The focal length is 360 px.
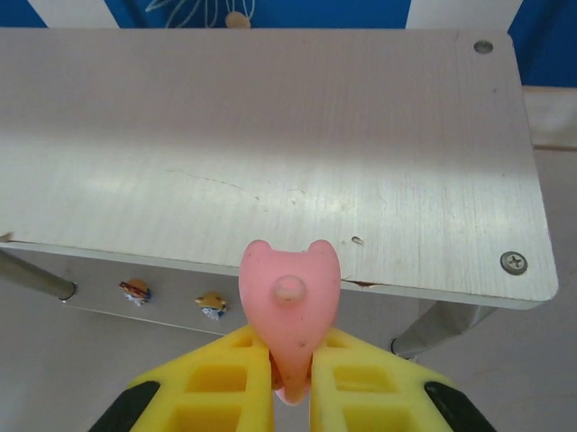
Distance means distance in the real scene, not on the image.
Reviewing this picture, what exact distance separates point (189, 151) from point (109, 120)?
72 mm

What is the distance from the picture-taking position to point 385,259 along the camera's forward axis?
0.184m

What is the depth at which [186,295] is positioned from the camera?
18.93 inches

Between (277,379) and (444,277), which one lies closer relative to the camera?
(277,379)

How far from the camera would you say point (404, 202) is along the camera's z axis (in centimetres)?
19.8

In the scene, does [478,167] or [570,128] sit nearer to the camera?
[478,167]

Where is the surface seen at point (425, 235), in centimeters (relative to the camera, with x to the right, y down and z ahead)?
(7.4, 1.0, 18.8)

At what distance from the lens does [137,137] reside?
24.1cm

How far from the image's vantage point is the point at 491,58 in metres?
0.240

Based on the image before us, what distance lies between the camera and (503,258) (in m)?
0.177

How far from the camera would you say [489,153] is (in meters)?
0.206

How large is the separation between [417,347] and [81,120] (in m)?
0.352

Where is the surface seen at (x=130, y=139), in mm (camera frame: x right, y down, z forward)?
(-107, -53, 241)

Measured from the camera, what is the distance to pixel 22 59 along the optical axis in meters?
0.294

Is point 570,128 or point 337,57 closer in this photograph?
point 337,57

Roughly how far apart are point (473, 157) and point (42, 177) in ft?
0.897

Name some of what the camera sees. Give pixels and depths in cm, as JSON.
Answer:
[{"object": "pink pig toy", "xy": [291, 301], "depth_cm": 7.6}]

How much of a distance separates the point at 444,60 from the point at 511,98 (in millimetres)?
52
